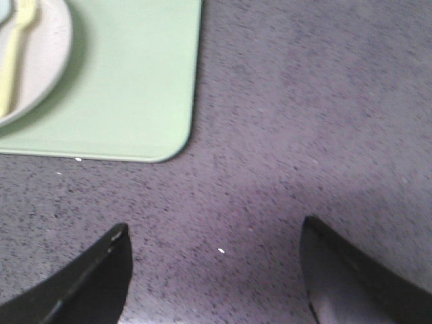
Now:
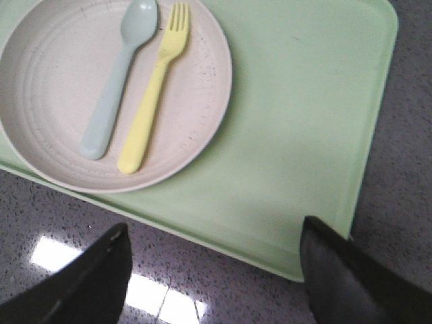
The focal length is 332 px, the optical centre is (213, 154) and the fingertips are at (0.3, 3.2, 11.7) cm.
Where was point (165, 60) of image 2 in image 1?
[17, 29]
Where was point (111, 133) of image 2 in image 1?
out of view
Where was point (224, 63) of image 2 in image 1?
[66, 17]
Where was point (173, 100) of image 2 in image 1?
[33, 59]
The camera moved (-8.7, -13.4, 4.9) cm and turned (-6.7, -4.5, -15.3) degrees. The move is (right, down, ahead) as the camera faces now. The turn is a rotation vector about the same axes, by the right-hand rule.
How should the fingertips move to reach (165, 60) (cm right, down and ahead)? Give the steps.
In image 1: (17, 29)
Lens distortion: small
Corrected for the turn = (17, 29) rotated by (6.7, 4.5, 15.3) degrees = (85, -57)
Parallax in y = -57 − 60 = -117 px
Pixels from centre = -57 − 154 = -211 px
Depth = (focal length × move down − pixels from centre × move ahead) ÷ parallax = (332 × (-13.4) − (-211) × 4.9) ÷ (-117) = (-4448.8 − (-1033.9)) ÷ (-117) = -3414.9 ÷ (-117) = 29.2 cm
Right of the camera = (x − centre x) × depth ÷ focal length = (165 − 213) × 29.2 ÷ 332 = -4.2 cm
Down from the camera = (y − centre y) × depth ÷ focal length = (60 − 154) × 29.2 ÷ 332 = -8.3 cm
From the fingertips = (right, down, depth) − fingertips = (-4.2, -8.3, 29.2) − (0.3, 3.2, 11.7) = (-4.5, -11.5, 17.5) cm
Between the fingers? no
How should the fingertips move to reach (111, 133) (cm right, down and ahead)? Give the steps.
In image 1: out of view, so can't triangulate
Depth ≈ 28.3 cm
Right of the camera = (x − centre x) × depth ÷ focal length = (111 − 213) × 28.3 ÷ 332 = -8.7 cm
Down from the camera = (y − centre y) × depth ÷ focal length = (133 − 154) × 28.3 ÷ 332 = -1.8 cm
From the fingertips = (right, down, depth) − fingertips = (-8.7, -1.8, 28.3) − (0.3, 3.2, 11.7) = (-9.0, -5.0, 16.6) cm
Between the fingers? no
